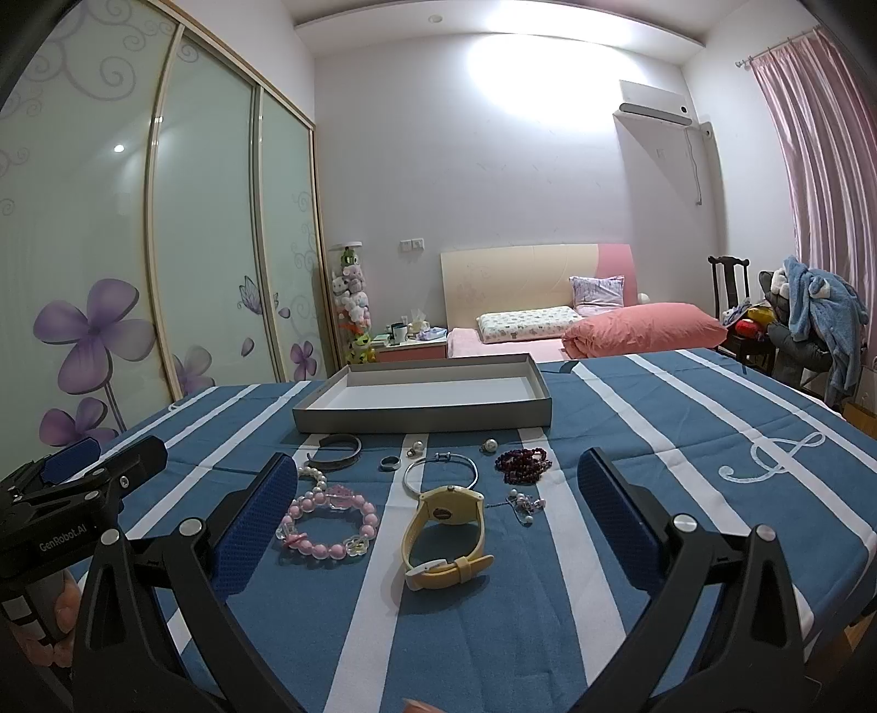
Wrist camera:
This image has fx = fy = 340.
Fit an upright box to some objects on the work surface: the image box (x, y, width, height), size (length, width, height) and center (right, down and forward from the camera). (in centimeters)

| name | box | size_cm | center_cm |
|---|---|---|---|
| yellow wristwatch | [401, 485, 93, 106] | [7.2, 5.9, 3.2] | [0.5, 12.4, 20.6] |

